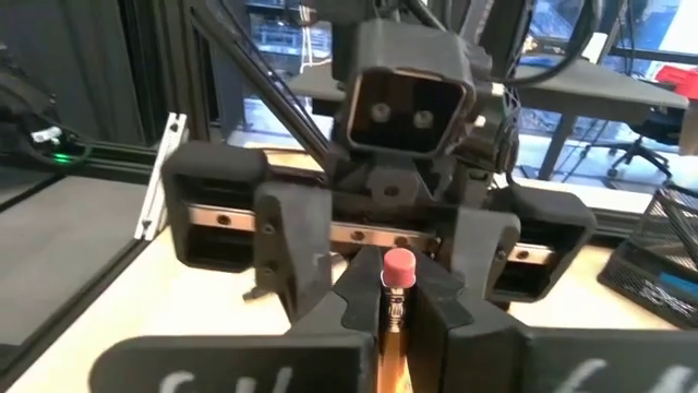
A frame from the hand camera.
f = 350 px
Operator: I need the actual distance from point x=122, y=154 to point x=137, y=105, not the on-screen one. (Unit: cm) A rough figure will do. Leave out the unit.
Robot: 199
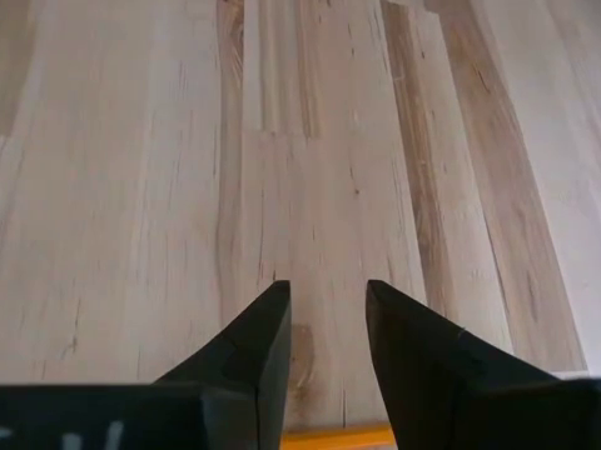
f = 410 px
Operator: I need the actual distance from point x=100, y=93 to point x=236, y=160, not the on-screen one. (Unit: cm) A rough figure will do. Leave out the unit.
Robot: 7
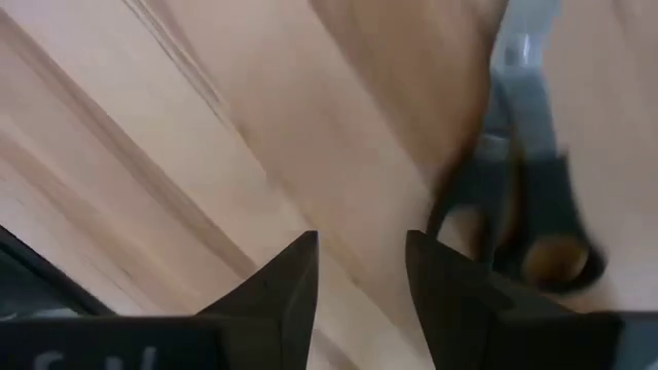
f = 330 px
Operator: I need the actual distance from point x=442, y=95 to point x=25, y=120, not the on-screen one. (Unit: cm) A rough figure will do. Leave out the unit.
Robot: 17
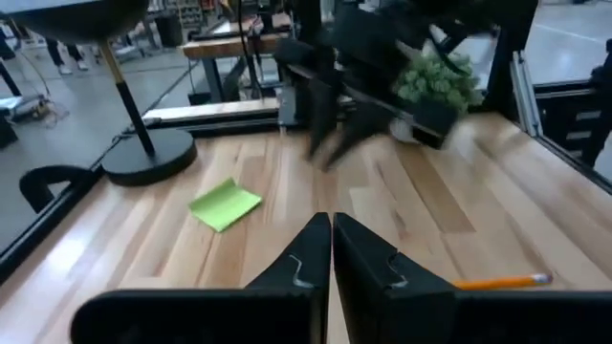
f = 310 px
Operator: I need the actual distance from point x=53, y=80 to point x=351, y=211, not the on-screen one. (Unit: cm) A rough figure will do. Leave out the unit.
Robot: 549
